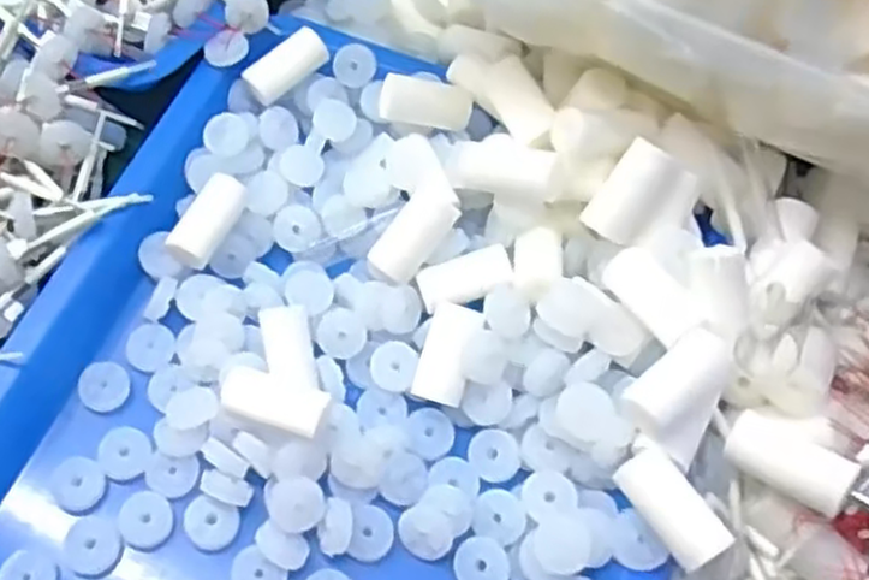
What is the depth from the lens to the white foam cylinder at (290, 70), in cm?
44.0
